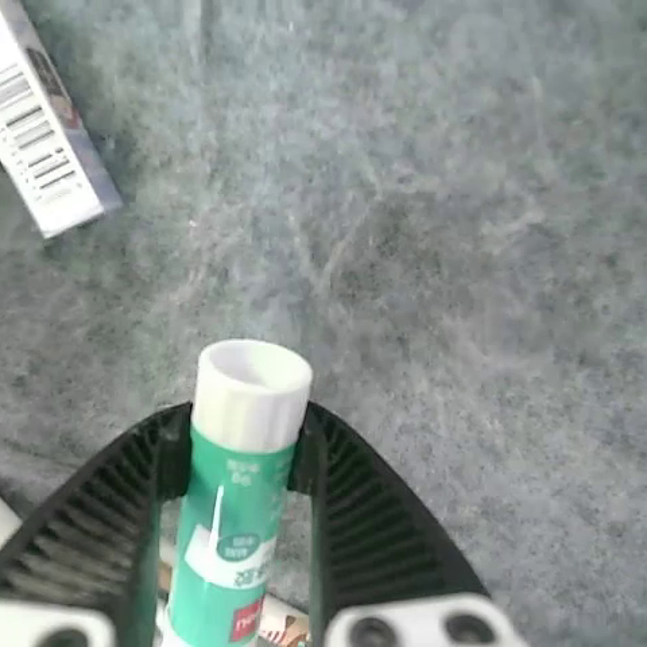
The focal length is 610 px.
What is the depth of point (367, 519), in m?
0.098
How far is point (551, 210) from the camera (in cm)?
15.0
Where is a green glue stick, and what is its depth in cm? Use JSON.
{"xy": [236, 527], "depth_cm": 11.8}
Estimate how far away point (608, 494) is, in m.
0.167
